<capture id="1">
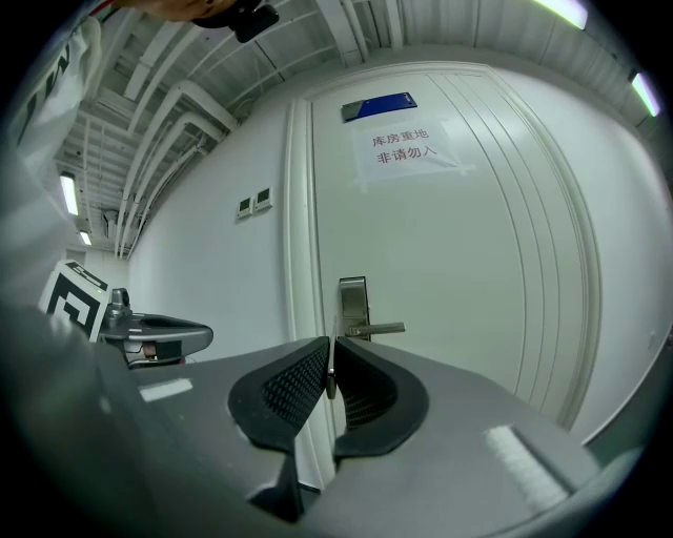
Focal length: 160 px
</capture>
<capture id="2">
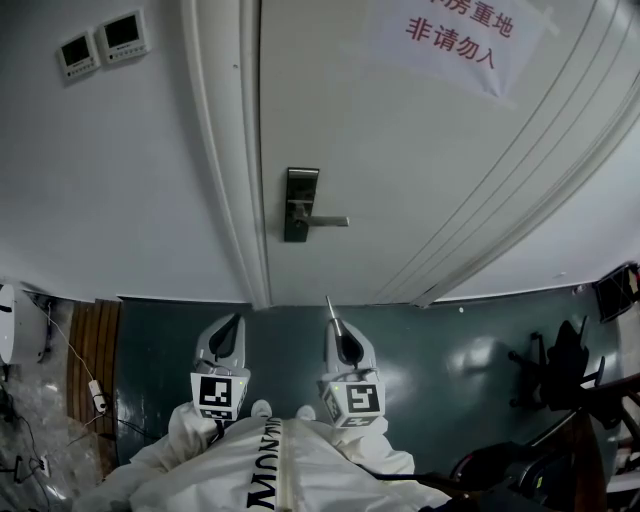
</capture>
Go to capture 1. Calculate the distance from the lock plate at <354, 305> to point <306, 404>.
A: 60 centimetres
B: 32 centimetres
B
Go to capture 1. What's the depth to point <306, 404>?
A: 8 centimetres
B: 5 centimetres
A
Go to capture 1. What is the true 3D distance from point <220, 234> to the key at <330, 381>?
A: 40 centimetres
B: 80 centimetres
B
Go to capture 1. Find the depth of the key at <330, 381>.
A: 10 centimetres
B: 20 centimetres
A
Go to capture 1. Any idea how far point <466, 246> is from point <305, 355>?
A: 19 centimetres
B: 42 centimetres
B
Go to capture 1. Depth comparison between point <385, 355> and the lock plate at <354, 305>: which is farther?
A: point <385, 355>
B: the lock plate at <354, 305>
B
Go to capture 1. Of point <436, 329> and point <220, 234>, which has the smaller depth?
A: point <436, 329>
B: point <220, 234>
A
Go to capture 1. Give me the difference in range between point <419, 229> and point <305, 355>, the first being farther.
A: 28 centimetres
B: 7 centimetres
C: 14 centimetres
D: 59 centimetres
A
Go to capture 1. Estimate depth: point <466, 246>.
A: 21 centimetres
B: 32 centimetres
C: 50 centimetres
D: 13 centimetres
B
